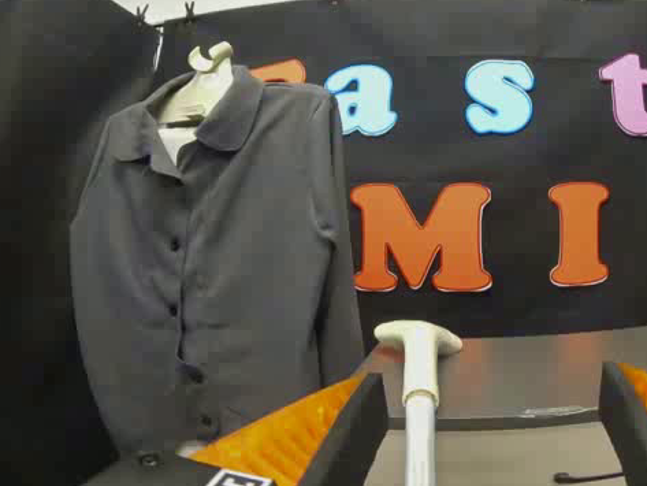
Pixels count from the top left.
Is the separation between the garment steamer seen at (x=419, y=451) and the camera under 60 centimeters? True or false? Answer: true
Depth to the surface at (x=287, y=103), please. Answer: 61 centimeters
Guess how far the grey shirt seen at (x=208, y=271) is from the lens. Answer: 59 centimeters
From where the camera stands, is the surface at (x=174, y=430) or the surface at (x=480, y=214) closer? Answer: the surface at (x=174, y=430)
Can you tell how far the surface at (x=523, y=304) is from the camera? Answer: 116 centimeters
I'm checking: the surface at (x=371, y=173) further than 200 centimeters from the camera? True or false? Answer: false
Which is at a greater distance from the camera, the surface at (x=219, y=311) or the surface at (x=549, y=152)? Answer: the surface at (x=549, y=152)
